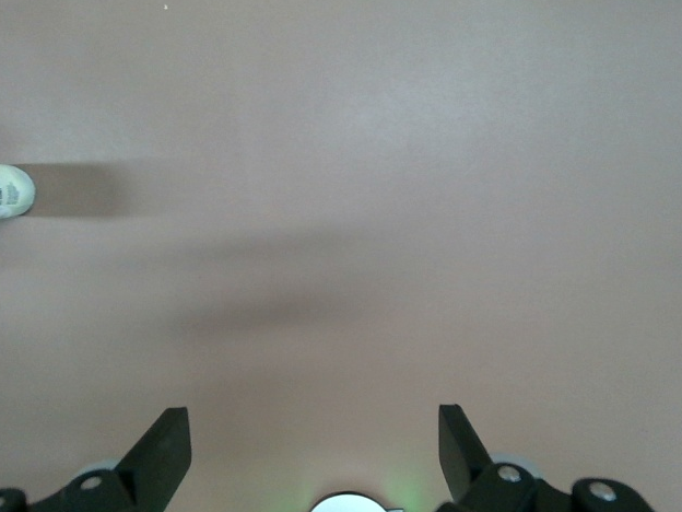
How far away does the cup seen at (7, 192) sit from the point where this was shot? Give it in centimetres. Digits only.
54.2
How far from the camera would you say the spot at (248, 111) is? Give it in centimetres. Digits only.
57.1
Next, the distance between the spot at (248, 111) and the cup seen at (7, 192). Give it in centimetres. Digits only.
32.8
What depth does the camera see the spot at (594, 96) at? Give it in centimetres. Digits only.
55.4
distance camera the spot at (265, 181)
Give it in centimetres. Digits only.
59.0
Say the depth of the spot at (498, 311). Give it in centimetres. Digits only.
62.0
